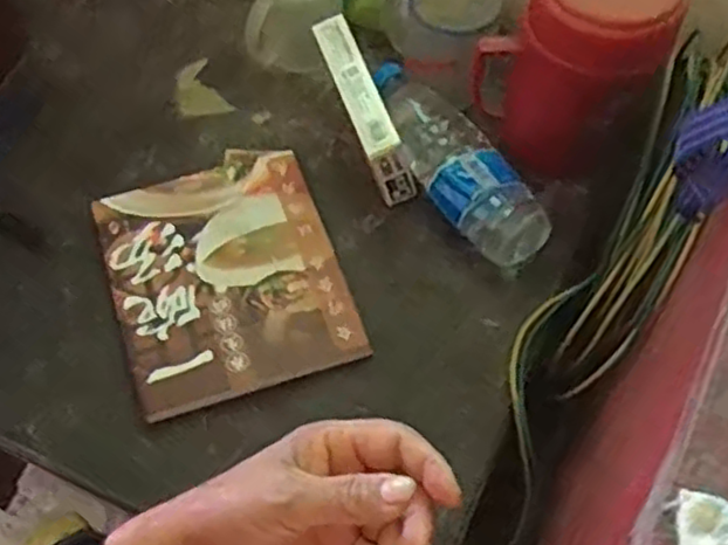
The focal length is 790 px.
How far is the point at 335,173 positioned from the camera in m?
0.74

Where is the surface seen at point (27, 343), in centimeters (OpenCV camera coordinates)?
(-31.6, 6.6, 71.9)

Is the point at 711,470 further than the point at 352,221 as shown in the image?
No

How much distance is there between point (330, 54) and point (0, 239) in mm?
333

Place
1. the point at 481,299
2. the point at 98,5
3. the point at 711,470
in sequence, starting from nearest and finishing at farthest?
the point at 711,470, the point at 481,299, the point at 98,5

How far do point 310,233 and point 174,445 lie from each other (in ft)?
0.70

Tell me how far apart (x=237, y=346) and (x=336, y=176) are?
19.9cm

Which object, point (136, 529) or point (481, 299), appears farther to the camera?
point (481, 299)

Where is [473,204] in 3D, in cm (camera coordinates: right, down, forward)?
(8.9, -5.5, 66.5)

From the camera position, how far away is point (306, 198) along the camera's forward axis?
711mm

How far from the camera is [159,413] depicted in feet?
1.95

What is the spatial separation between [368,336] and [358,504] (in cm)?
30.4

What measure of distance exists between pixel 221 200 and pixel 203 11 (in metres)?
0.27

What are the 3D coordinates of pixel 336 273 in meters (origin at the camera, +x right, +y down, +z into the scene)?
(-0.024, 0.001, 0.669)

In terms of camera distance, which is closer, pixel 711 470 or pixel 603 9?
pixel 711 470

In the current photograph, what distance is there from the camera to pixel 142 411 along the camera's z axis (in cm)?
59.6

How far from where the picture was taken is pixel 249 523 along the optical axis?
0.35 metres

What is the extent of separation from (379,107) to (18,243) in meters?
0.34

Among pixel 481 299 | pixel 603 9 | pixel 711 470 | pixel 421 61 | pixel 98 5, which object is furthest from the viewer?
pixel 98 5

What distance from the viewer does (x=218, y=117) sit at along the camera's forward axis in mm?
774

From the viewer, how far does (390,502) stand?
0.35 m

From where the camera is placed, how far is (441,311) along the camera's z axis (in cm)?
66.0

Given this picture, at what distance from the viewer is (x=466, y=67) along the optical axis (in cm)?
71.4
